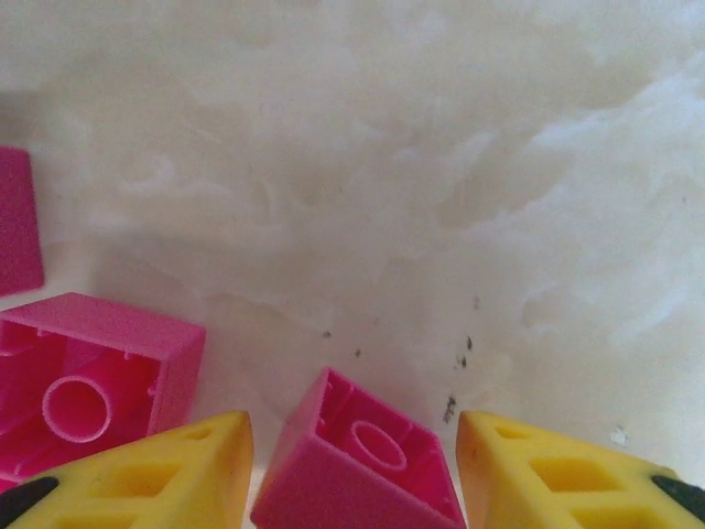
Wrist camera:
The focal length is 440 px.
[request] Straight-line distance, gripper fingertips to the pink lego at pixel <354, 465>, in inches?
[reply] The gap is 0.7 inches.
